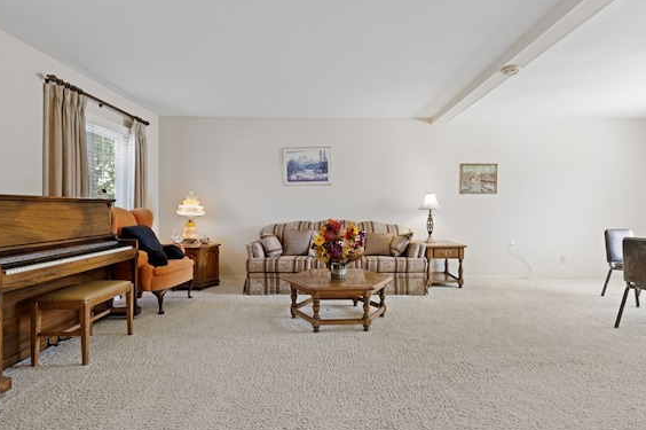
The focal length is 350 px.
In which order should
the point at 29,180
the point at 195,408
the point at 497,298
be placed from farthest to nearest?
the point at 497,298 > the point at 29,180 > the point at 195,408

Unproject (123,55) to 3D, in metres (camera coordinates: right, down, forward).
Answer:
(-1.89, -1.51, 3.42)

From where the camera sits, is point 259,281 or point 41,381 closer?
point 41,381

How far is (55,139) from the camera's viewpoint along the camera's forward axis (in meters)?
3.42

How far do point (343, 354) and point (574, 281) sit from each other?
4399mm

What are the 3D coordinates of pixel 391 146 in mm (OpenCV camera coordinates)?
(1102, -1106, 5645)

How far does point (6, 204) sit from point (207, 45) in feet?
6.40

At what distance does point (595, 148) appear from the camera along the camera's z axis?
18.0 feet

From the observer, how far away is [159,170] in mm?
5713

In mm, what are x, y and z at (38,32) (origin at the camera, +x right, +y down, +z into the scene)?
(-2363, -1516, 3025)

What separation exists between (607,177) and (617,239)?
170 centimetres

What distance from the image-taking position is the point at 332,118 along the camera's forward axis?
5.65m

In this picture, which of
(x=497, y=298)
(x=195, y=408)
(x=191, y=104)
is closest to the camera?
(x=195, y=408)

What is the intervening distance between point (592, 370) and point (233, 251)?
15.4ft

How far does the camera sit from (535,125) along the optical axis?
553 cm

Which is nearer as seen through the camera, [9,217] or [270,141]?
[9,217]

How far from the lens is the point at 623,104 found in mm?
4646

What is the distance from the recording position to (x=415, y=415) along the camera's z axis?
6.11 ft

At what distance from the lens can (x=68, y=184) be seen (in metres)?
3.48

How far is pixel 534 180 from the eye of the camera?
5544mm

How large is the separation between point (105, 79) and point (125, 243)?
1.93 meters

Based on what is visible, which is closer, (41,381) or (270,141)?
(41,381)

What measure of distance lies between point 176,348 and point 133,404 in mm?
830
